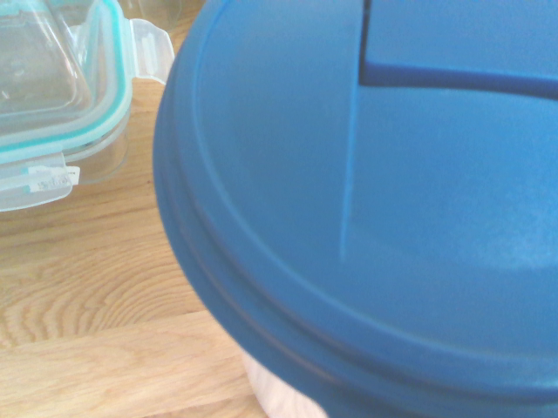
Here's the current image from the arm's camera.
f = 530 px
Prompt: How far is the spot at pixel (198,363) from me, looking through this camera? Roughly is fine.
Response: 29 cm.

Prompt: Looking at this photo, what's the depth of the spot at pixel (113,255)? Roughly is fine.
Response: 32 cm.

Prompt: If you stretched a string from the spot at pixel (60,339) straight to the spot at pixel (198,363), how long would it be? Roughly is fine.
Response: 8 cm.

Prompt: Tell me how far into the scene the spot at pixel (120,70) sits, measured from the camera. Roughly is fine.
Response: 31 cm.

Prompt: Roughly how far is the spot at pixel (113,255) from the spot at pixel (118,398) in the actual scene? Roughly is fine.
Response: 8 cm.

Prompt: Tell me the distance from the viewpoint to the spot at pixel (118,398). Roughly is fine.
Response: 28 cm.

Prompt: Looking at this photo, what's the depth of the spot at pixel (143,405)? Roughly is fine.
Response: 28 cm.

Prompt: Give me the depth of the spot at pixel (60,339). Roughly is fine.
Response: 30 cm.

